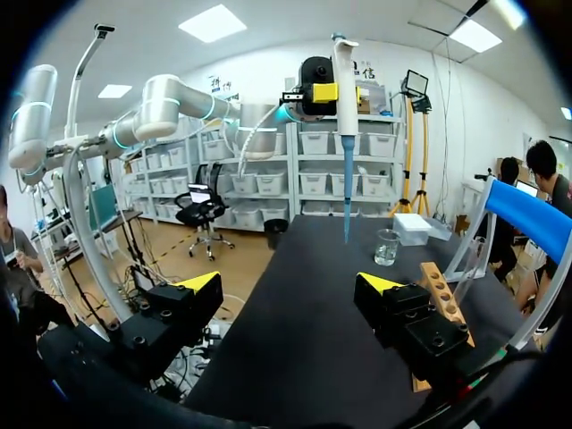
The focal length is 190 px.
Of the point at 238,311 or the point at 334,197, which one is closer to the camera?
the point at 238,311

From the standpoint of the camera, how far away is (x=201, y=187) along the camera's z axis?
176.8 cm

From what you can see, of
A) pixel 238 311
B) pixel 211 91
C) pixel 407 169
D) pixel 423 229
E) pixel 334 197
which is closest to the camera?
pixel 423 229

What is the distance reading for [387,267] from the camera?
43.1 cm

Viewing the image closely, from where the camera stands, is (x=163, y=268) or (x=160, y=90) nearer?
(x=160, y=90)

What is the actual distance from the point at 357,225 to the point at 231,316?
3.457 feet

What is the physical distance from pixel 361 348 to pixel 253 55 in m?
3.095

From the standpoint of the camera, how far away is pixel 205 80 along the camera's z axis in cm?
229.4

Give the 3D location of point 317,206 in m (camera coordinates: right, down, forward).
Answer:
(0.329, -0.033, 2.190)

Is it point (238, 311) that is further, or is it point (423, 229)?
point (238, 311)

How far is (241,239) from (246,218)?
27.3 centimetres

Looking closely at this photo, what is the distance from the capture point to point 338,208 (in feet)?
7.036

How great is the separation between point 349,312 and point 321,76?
433mm

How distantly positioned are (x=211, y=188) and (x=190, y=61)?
2.240 meters

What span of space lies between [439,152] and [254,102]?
259.2cm

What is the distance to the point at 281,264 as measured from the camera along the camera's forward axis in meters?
0.491

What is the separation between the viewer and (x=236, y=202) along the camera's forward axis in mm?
2480

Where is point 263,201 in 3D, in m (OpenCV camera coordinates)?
(-0.342, -0.094, 2.445)

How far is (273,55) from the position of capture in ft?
6.496

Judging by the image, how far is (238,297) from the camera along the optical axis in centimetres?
132.4

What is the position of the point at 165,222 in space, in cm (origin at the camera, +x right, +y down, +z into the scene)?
(-221.4, 23.9, 285.4)

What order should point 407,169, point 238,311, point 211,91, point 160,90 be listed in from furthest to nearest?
point 211,91 → point 407,169 → point 238,311 → point 160,90

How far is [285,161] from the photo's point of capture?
2.199m
